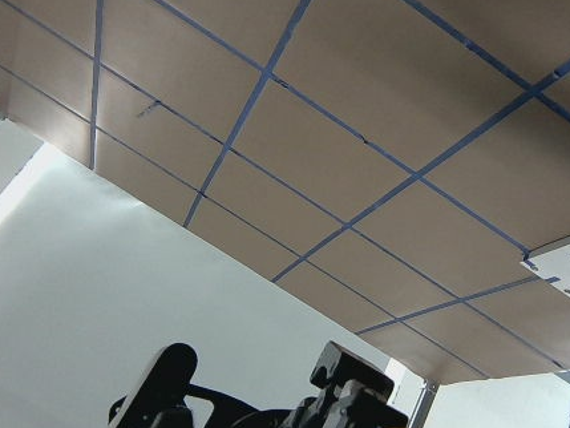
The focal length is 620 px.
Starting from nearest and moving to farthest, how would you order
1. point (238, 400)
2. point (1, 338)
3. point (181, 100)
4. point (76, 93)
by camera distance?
point (238, 400)
point (181, 100)
point (76, 93)
point (1, 338)

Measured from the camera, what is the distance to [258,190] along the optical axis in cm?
110.0

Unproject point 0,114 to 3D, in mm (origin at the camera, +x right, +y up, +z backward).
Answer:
(-619, 217, -1395)

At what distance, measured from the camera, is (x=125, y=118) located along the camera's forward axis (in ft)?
3.66

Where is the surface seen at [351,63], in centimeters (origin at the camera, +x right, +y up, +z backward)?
(7.6, 17.2, -69.8)

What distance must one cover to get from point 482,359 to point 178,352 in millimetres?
1024

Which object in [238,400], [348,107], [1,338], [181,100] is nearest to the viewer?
[238,400]

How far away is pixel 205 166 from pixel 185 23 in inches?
14.35

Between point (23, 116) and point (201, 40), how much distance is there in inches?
27.48

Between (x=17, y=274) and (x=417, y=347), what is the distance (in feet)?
5.20

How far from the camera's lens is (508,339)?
1.11 meters

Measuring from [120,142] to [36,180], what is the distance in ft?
4.49

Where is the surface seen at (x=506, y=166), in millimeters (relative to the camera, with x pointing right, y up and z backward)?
(263, 56, -714)

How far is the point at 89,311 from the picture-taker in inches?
91.52

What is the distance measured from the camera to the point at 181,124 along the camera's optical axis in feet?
3.37

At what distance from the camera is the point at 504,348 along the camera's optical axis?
3.780 ft

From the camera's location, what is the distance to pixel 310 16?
0.67m

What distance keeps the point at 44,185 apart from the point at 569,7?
7.369ft

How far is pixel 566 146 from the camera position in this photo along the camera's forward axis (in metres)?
0.64

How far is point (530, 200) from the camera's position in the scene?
29.27 inches

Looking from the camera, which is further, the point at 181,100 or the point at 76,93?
the point at 76,93

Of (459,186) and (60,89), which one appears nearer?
(459,186)

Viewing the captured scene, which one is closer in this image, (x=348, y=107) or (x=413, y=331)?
(x=348, y=107)
